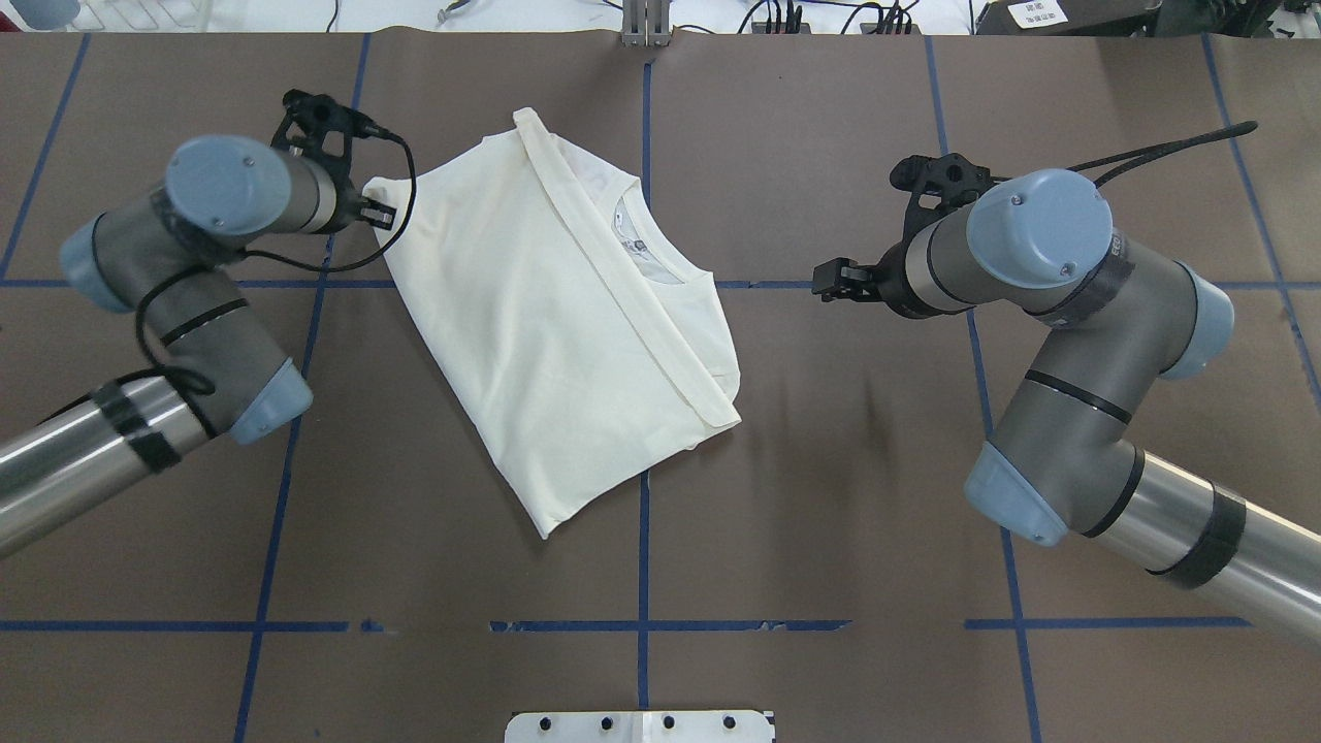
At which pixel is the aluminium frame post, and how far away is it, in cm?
(645, 23), 99.0 cm
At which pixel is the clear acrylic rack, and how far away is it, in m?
(104, 15), 1.160 m
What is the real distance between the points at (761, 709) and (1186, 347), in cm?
49.4
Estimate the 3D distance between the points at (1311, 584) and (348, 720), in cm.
80.2
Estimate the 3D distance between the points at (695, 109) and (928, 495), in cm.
58.9
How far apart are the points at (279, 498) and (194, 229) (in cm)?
34.3
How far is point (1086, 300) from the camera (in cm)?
48.9
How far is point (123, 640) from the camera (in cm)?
74.3
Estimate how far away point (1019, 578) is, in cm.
78.0
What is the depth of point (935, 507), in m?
0.80
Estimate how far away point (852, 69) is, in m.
1.02
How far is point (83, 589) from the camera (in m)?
0.76
